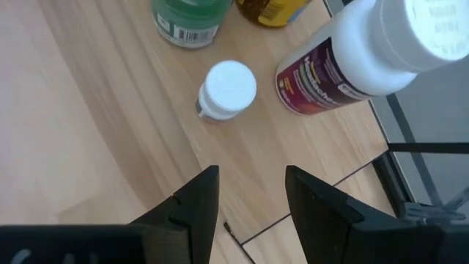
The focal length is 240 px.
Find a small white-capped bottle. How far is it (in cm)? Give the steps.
Location: (229, 89)
Edge pixels: (204, 82), (249, 105)
Span in the image = √((249 − 204)² + (105 − 82)²) = 51 px
True span ≈ 3.1 cm
Distance = focal length × true span ÷ span in the image = 240 × 3.1 ÷ 51 = 14.6 cm
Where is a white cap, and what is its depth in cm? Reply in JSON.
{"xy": [421, 26], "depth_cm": 11.3}
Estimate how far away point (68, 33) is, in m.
0.232
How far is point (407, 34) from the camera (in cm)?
11.5
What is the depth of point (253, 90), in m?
0.154
